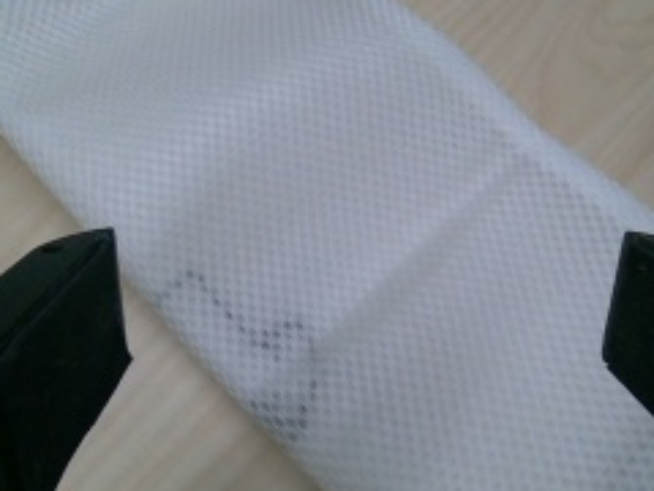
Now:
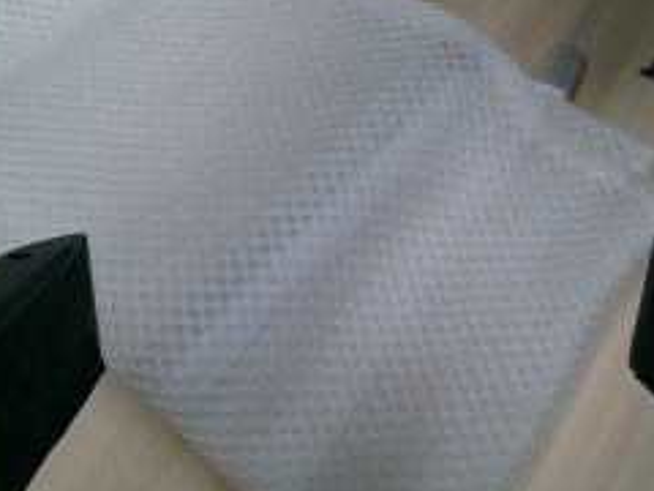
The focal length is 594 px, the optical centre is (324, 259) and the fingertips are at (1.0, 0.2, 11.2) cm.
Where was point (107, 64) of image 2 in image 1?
[425, 306]
